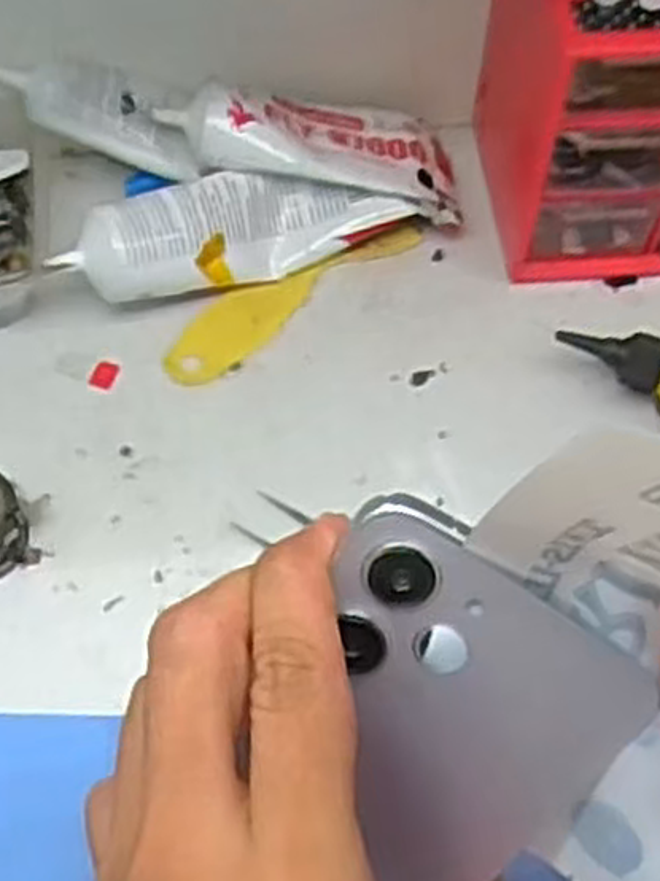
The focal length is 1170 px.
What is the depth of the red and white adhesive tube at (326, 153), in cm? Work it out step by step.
Edges: (152, 112), (456, 187)
Physical size ≈ 13.1 cm
Size in the image = √((456 - 152)² + (187 - 112)²) = 313 px
Distance from the camera = focal length · physical size / size in the image = 1170 · 13.1 / 313 = 49.0 cm
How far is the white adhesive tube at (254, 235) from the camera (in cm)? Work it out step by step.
Edges: (46, 263), (412, 205)
Physical size ≈ 15.1 cm
Size in the image = √((412 - 46)² + (263 - 205)²) = 371 px
Distance from the camera = focal length · physical size / size in the image = 1170 · 15.1 / 371 = 47.6 cm
